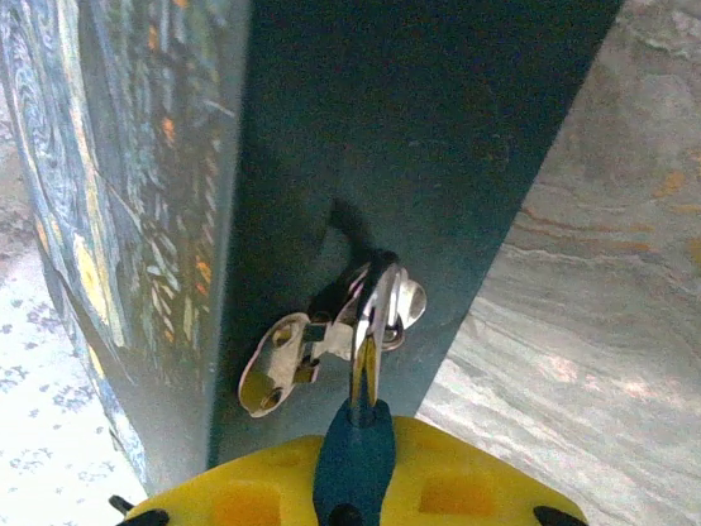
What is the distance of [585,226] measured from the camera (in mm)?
99

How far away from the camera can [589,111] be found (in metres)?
0.093

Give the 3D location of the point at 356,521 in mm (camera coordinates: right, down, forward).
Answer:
(1, 34, 64)

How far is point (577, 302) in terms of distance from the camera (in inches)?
4.11

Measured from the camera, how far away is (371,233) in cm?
7.4

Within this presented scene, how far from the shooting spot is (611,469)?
108 millimetres

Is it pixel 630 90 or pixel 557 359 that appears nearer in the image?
pixel 630 90

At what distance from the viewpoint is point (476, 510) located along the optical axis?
65 millimetres

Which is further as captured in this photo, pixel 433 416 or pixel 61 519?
pixel 61 519

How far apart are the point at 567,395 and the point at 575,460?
0.055 feet

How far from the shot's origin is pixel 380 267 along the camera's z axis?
76 mm

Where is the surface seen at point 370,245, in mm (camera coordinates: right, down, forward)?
(3, -3, 75)

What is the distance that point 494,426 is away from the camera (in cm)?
13.2

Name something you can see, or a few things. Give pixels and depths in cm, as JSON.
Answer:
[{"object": "blue-headed key", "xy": [354, 460], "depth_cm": 7.5}]

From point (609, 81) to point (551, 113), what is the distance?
0.012 m

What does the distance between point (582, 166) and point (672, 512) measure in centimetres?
7.3

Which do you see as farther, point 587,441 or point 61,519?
point 61,519
